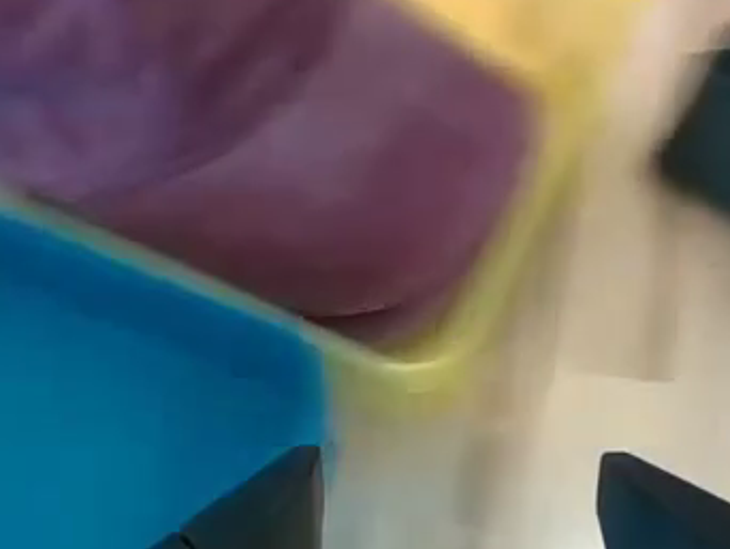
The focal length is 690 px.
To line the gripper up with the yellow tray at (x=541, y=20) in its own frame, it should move 51 mm to the right and 94 mm up.
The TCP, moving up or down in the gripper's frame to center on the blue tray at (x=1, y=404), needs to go 56 mm down.
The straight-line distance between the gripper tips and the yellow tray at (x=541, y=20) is 279 mm.
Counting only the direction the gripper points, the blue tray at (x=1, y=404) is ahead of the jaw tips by 157 mm.
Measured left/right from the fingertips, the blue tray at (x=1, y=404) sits 175 mm to the left.
